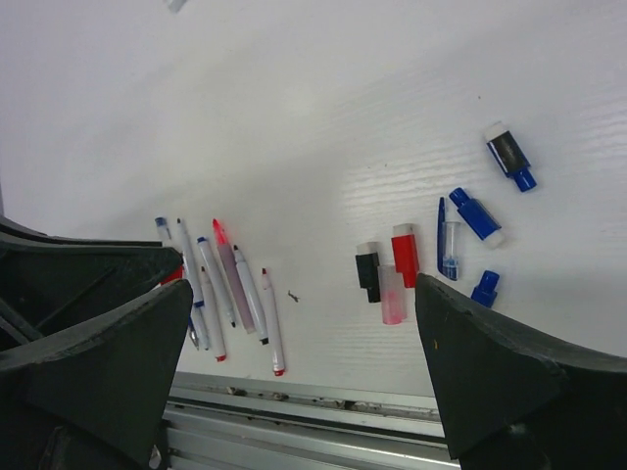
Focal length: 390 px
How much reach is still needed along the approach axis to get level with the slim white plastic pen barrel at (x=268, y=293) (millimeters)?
Around 90 mm forward.
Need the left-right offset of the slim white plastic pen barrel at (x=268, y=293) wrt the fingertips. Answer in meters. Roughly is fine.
From here, 0.03 m to the left.
